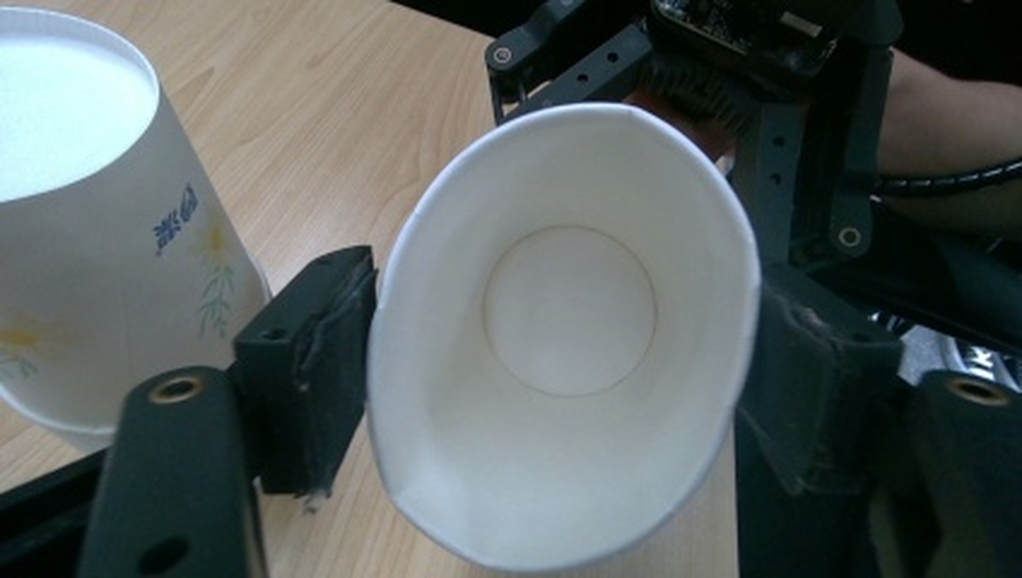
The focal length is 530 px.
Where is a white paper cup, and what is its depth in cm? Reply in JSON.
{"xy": [565, 321], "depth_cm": 11.9}
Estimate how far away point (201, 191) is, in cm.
11.8
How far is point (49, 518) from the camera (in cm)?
6.0
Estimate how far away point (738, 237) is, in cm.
8.3
